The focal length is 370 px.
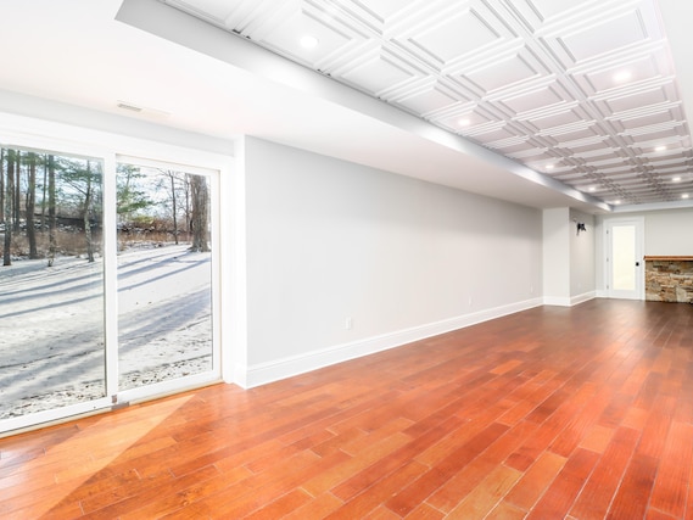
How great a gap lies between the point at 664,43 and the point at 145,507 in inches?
153

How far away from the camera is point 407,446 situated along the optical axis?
2.31 m

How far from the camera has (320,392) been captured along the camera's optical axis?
3.24 meters

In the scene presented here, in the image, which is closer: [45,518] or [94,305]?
[45,518]

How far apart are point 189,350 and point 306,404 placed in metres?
1.27

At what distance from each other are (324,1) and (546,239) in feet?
27.2

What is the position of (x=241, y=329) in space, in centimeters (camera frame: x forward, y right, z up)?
(348, -97, -64)

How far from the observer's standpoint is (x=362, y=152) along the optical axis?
3.94 metres

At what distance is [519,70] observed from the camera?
263cm

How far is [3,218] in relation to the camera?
8.55 feet

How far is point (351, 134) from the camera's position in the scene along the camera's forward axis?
336 centimetres

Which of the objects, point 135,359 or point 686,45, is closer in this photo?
point 686,45

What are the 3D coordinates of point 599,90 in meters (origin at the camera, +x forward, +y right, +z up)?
(2.96, 2.02, 1.35)

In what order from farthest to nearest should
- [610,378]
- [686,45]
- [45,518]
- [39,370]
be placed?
[610,378] > [39,370] > [686,45] > [45,518]

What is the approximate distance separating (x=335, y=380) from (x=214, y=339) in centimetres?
121

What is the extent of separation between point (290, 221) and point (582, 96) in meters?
2.77

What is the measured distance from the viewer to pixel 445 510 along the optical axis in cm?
173

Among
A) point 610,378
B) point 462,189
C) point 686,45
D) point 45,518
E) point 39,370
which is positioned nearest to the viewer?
point 45,518

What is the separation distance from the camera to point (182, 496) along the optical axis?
187 cm

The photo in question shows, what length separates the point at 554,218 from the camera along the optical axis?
8499 mm

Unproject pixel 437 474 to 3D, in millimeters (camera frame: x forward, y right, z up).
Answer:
(2021, 496, -1162)

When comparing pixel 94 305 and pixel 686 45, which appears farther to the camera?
pixel 94 305

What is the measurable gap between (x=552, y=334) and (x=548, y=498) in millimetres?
4178
